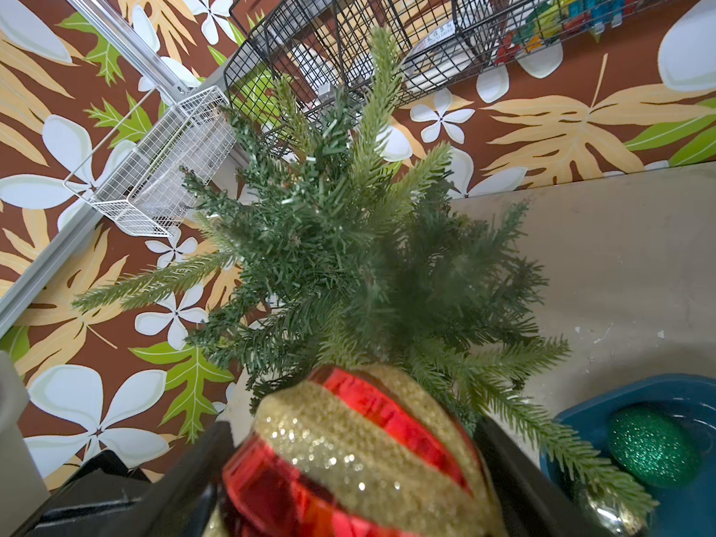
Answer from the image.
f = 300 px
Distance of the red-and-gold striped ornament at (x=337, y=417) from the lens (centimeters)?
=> 7.0
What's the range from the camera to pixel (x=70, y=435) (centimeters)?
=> 50.8
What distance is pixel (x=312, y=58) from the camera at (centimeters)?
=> 46.7
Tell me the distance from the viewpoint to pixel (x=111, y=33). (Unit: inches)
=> 21.3
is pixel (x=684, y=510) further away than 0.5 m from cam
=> No.
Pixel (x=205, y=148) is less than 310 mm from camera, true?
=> No.
